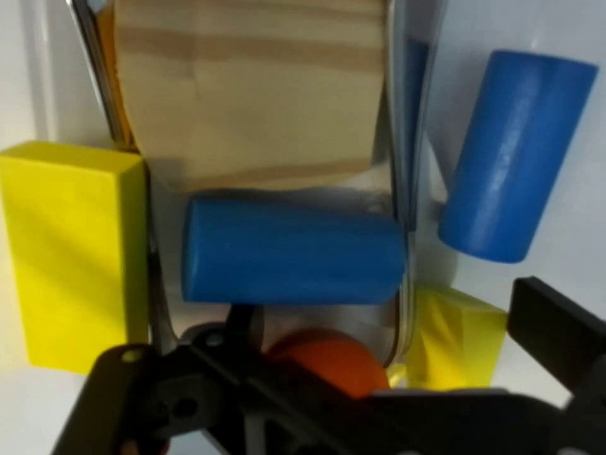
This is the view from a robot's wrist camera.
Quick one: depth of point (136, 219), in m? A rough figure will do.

0.13 m

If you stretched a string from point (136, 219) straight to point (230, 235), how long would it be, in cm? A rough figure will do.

3 cm

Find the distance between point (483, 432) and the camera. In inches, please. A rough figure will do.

3 in

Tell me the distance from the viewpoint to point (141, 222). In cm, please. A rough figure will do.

13 cm

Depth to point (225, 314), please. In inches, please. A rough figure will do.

6 in

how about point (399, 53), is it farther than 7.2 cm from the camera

yes

